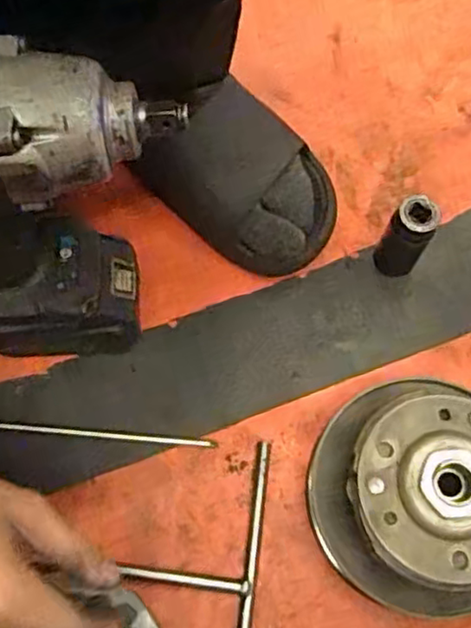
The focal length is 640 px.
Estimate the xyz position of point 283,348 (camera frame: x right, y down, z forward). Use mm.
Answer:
(38, 27, 509)

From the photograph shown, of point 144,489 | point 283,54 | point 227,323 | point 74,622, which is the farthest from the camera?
point 283,54

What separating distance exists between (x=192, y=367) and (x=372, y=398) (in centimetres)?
13.9

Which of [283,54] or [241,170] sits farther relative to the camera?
[283,54]

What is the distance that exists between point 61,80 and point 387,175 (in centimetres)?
35.5

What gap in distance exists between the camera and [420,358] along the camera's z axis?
19.87 inches

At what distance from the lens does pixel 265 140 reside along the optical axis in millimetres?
509

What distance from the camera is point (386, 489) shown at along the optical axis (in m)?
0.393

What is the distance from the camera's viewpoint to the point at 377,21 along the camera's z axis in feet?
2.035

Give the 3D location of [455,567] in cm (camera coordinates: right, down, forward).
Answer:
(13.0, 14.9, 38.0)

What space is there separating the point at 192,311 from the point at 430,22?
371mm

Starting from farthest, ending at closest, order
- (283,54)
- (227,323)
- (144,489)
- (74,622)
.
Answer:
(283,54) → (227,323) → (144,489) → (74,622)

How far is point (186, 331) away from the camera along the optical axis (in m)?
0.509

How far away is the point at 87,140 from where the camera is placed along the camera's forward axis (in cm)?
27.7

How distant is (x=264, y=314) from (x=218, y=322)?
3.8cm

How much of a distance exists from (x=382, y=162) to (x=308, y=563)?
0.336m

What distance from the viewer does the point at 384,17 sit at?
0.622 metres

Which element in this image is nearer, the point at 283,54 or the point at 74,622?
the point at 74,622

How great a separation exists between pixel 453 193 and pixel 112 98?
36.7 cm

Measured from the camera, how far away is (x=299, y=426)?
486 mm

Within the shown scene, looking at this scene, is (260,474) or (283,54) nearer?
(260,474)

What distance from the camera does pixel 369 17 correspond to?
62.1 cm

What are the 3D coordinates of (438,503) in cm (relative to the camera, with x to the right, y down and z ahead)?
(12.0, 11.2, 38.2)
